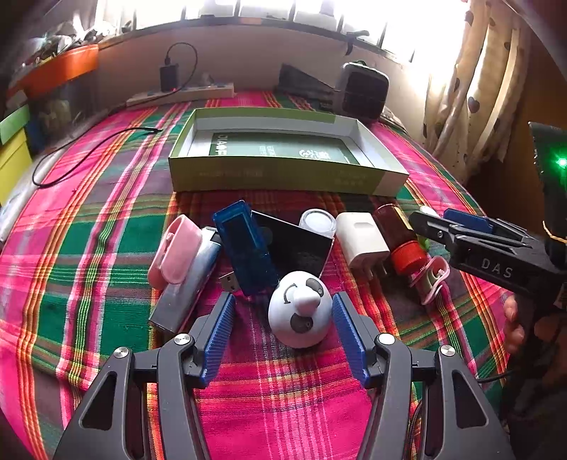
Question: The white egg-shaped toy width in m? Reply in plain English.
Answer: A grasp on the white egg-shaped toy requires a jaw opening of about 0.034 m.

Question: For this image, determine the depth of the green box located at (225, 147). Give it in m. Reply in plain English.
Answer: The green box located at (225, 147) sits 0.235 m from the camera.

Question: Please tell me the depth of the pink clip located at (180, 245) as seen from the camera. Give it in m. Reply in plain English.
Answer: The distance between the lens and the pink clip located at (180, 245) is 0.121 m.

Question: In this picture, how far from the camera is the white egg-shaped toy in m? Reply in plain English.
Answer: Measured from the camera, the white egg-shaped toy is 0.105 m away.

